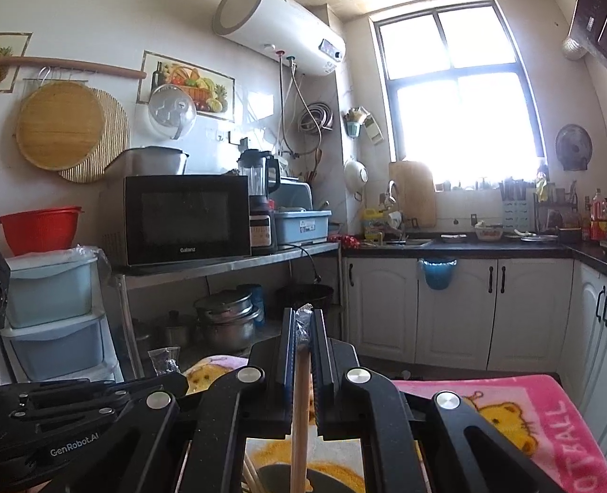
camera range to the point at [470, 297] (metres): 1.22
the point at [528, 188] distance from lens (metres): 1.41
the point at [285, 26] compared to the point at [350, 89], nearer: point at [285, 26]
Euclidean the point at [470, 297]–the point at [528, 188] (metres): 0.89
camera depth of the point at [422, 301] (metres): 1.37
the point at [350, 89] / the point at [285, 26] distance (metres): 0.85
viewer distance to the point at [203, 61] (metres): 1.27
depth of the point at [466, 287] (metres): 1.23
